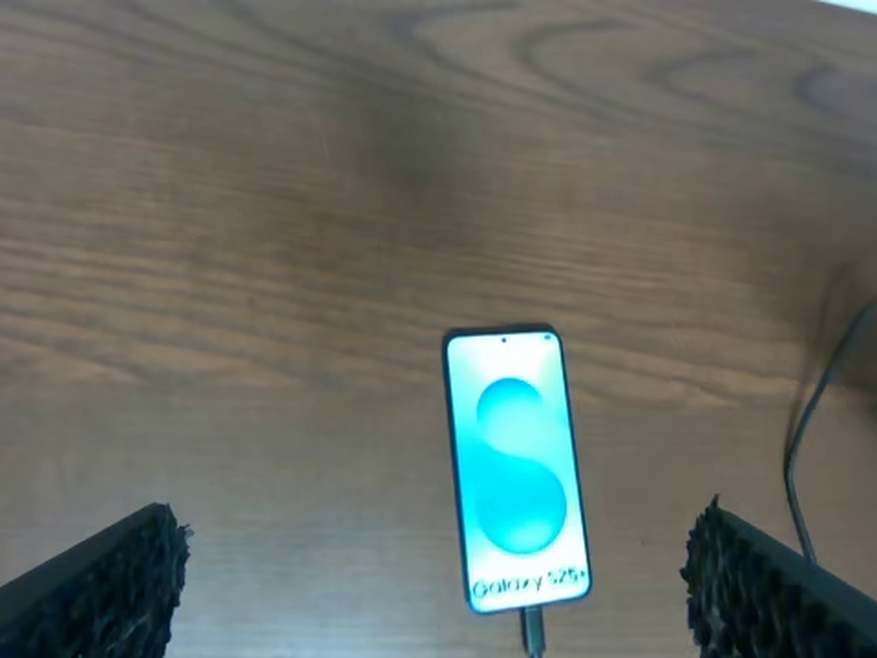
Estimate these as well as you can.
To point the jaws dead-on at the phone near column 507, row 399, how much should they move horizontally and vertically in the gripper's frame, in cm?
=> In the gripper's frame, pointing the fingers straight at the phone near column 507, row 399 calls for a shift of 3.9 cm to the right and 12.0 cm down.
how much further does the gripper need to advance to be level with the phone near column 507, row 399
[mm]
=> It's 228 mm.
